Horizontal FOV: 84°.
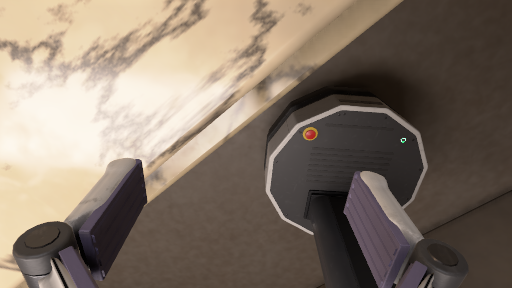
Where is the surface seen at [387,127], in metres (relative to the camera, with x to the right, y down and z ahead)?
(0.418, -0.052, 0.900)

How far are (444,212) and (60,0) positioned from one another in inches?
65.84

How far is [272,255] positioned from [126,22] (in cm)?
153.4

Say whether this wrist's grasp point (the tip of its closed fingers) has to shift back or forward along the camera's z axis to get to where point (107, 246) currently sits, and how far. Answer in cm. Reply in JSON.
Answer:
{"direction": "back", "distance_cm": 3.5}

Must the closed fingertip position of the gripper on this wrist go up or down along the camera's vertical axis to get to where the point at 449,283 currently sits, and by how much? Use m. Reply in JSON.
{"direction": "down", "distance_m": 0.022}

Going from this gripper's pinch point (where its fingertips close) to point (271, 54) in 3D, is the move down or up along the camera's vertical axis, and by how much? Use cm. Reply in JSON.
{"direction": "up", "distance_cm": 8.7}

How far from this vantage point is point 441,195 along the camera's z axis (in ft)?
4.437

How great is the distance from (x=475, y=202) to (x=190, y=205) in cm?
138.5

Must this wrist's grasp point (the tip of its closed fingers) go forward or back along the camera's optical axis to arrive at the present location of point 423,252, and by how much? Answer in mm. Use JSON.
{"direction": "back", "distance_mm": 46}

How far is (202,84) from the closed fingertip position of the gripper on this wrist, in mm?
117

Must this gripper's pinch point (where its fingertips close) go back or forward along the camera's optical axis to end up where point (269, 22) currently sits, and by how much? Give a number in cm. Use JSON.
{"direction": "forward", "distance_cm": 6.7}

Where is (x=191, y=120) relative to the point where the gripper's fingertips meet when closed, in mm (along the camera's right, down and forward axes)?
(-51, -40, 104)

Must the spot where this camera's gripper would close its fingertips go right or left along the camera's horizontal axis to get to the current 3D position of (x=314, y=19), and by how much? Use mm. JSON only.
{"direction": "right", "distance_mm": 45}

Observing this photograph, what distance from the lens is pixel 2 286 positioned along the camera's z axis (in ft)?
1.133

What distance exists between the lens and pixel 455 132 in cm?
119.1

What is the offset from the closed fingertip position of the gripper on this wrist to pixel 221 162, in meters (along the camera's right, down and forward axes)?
(-0.151, 0.063, 1.130)

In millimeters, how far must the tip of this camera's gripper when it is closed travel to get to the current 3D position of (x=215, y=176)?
1188

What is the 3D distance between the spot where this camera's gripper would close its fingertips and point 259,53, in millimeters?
117

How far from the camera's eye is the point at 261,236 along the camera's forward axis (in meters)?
1.485

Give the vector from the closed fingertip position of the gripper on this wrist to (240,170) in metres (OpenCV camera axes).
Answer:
(-0.067, 0.101, 1.150)
